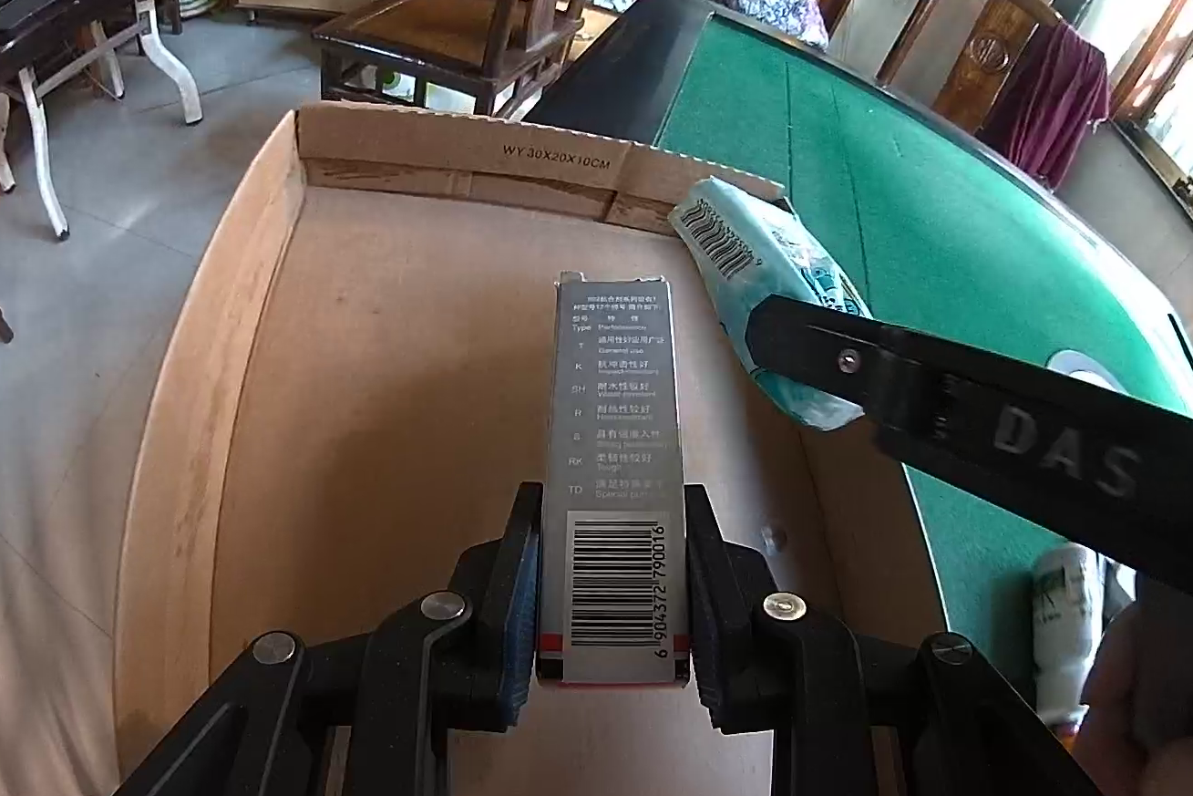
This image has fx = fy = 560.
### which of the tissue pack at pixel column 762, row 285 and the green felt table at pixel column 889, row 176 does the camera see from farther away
the green felt table

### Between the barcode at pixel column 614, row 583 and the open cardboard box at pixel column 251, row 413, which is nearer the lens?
the barcode

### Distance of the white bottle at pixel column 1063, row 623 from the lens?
about 161 mm

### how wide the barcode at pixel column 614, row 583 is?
about 16 mm

